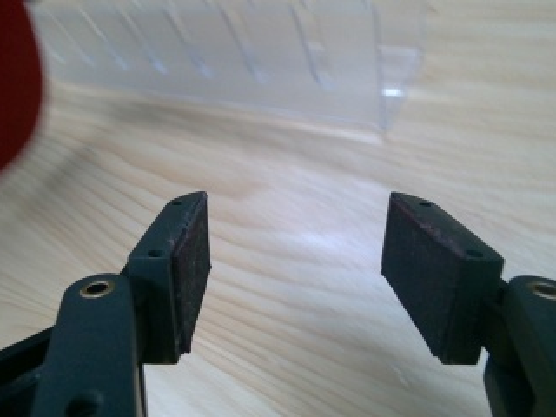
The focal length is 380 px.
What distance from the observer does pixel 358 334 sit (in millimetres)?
146

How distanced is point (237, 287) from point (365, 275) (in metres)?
0.057

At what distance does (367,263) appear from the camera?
16.1 centimetres

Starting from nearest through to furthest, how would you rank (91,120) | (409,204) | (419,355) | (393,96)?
(409,204) → (419,355) → (393,96) → (91,120)

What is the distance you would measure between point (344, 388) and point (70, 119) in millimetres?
276

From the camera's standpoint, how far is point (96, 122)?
27.7cm

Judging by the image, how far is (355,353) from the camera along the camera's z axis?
0.143 meters

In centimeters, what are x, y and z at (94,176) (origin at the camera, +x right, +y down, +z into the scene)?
(-11.9, -2.1, 24.2)

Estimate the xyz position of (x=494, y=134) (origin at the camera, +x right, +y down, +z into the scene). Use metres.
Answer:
(0.101, -0.035, 0.179)

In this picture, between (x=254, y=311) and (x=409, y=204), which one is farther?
(x=254, y=311)

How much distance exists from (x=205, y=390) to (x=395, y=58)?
0.202m

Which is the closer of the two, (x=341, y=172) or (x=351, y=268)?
(x=351, y=268)

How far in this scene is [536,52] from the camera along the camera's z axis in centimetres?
19.9

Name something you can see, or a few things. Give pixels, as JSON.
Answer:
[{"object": "clear rack", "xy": [247, 52]}]

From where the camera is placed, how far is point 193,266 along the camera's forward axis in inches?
3.47

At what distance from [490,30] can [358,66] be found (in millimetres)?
105

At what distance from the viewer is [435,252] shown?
0.083 meters

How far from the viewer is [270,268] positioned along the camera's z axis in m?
0.172
